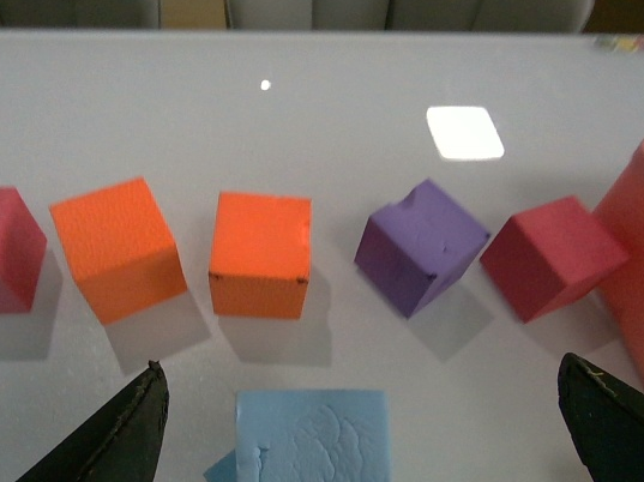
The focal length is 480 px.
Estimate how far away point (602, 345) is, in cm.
34.9
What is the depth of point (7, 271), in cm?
28.2
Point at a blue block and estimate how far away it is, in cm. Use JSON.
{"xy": [313, 446], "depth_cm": 17.4}
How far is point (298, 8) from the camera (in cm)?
64.6
